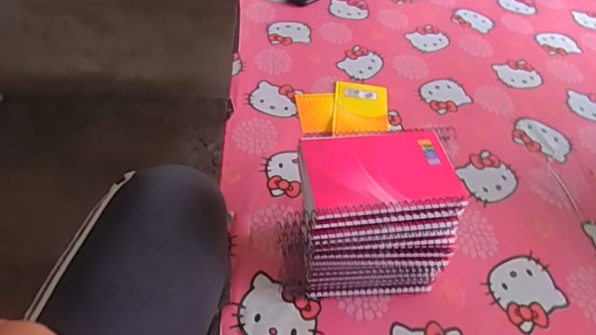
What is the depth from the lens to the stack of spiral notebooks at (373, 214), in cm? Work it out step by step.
Edges: (302, 197), (469, 197)
Actual span across the view ≈ 16.5 cm
Span in pixels = 469 - 302 = 167 px
Focal length ≈ 450 px
Distance = focal length · actual span / span in pixels = 450 · 16.5 / 167 = 44.5 cm
